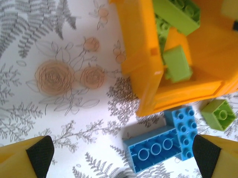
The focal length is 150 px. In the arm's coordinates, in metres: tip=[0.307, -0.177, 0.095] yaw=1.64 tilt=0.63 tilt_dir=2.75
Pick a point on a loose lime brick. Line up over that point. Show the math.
Loose lime brick: at (219, 114)
Going straight down, the gripper lands at: (101, 125)
Error right in the image: about 0.155 m
Error up in the image: about 0.008 m
Image right, in the arm's axes = (cos(yaw), sin(yaw)) = (cos(1.64), sin(1.64)) = (-0.069, 0.998)
Image up, in the arm's axes = (-sin(yaw), cos(yaw)) = (-0.998, -0.069)
Move = error right * image right + error up * image up = 0.155 * (-0.069, 0.998) + 0.008 * (-0.998, -0.069) = (-0.019, 0.154) m
New position = tip + move = (0.307, -0.177) + (-0.019, 0.154) = (0.288, -0.023) m
Distance to move = sqrt((-0.019)^2 + 0.154^2) = 0.155 m
Lined up before the move (within 0.02 m)? 0.155 >= 0.02, so no
